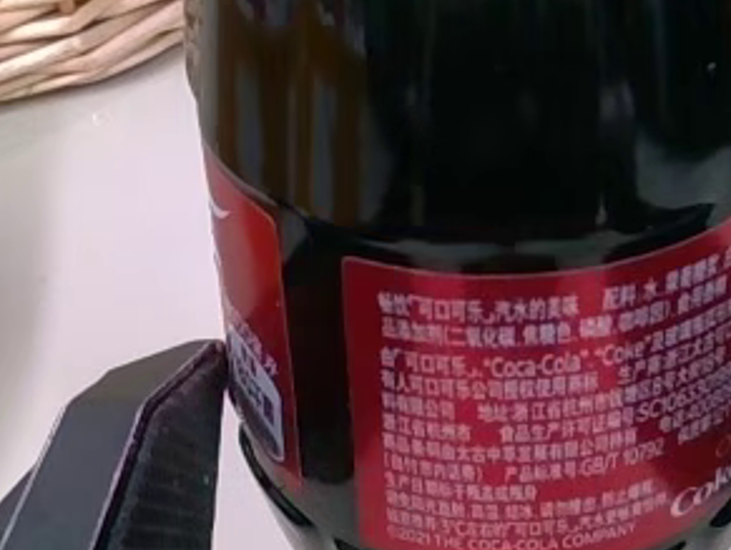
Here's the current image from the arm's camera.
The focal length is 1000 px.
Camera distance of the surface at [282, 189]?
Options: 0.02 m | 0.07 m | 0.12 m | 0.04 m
0.07 m
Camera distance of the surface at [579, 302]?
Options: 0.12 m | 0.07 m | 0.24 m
0.07 m
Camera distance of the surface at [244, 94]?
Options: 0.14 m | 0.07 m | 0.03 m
0.07 m
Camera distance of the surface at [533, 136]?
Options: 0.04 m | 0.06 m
0.06 m
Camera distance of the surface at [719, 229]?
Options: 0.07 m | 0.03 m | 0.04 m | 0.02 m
0.07 m
